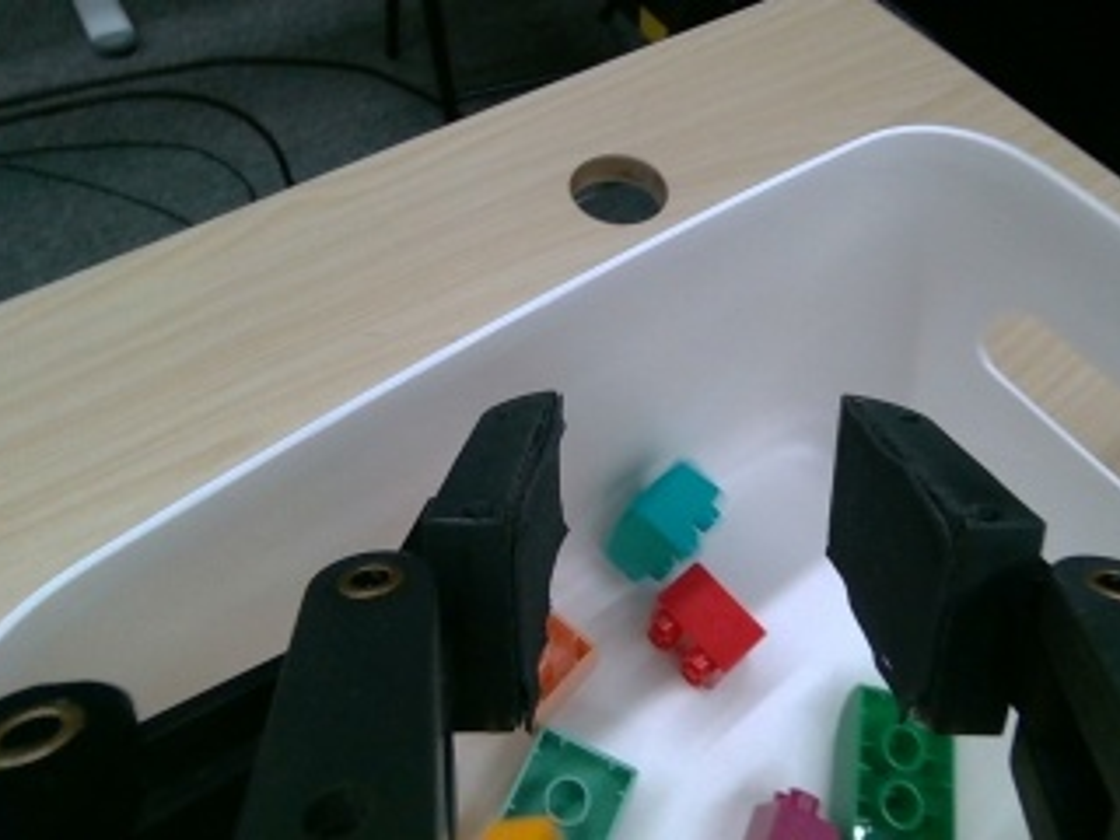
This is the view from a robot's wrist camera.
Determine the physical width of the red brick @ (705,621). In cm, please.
Close to 3.2 cm.
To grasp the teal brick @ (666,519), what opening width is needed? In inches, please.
Close to 1.0 in.
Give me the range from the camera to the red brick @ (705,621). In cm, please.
Estimated at 23.8 cm.
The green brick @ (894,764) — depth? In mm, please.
It's roughly 227 mm from the lens.
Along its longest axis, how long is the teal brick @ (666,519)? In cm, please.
close to 4.3 cm
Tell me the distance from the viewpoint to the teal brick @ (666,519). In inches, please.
Estimated at 9.7 in.
